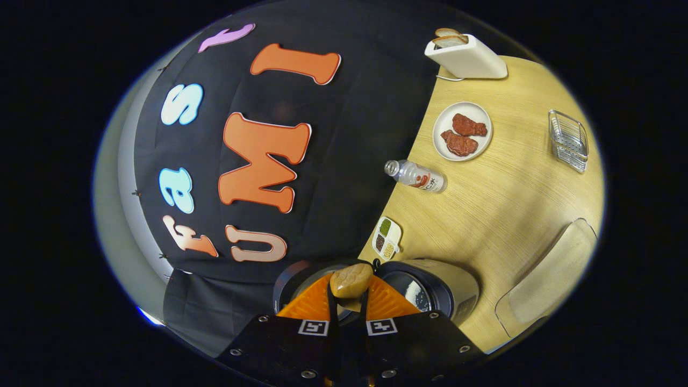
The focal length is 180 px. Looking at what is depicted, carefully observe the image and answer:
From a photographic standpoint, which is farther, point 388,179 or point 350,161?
point 388,179

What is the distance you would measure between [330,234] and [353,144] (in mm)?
460

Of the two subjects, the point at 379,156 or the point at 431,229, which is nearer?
the point at 431,229

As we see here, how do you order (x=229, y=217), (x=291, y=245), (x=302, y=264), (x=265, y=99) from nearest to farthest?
(x=302, y=264) → (x=265, y=99) → (x=229, y=217) → (x=291, y=245)

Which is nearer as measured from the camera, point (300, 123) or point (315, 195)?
point (300, 123)

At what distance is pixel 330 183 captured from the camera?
63.7cm

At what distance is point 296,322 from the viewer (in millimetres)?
63

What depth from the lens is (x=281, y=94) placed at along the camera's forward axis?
1.404ft

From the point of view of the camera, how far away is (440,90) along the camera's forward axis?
0.44m

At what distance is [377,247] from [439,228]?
349 mm

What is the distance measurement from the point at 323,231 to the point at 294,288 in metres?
0.51

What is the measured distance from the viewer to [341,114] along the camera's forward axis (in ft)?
1.67

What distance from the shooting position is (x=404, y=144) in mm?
615

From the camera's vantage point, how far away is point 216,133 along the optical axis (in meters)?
0.43

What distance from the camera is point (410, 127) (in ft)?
1.90

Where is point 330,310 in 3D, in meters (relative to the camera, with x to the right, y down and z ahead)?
(-0.009, 0.078, 0.083)

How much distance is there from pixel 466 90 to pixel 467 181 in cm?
33.0

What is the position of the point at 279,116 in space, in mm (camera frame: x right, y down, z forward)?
(-209, -291, 467)

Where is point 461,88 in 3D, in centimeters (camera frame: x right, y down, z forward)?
(36.6, -38.5, 34.2)

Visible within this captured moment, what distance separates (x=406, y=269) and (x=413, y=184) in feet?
0.74

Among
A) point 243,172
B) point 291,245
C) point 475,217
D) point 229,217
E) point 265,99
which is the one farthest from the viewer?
point 291,245

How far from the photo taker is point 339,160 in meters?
0.60

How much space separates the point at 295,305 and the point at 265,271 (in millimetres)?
965
